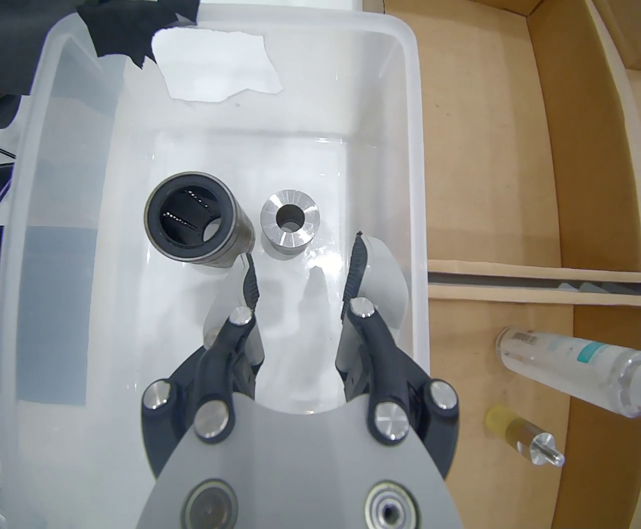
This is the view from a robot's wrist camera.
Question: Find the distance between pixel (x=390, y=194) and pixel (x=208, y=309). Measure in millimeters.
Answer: around 162 mm

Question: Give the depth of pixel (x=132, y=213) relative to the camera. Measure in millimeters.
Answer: around 196 mm

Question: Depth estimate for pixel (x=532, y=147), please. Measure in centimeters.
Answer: around 22.5 cm

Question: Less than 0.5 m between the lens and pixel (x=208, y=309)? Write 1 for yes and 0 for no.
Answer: 1

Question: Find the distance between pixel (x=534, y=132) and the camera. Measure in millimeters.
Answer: around 227 mm

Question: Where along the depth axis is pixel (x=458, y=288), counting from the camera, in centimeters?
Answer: around 13.9 cm

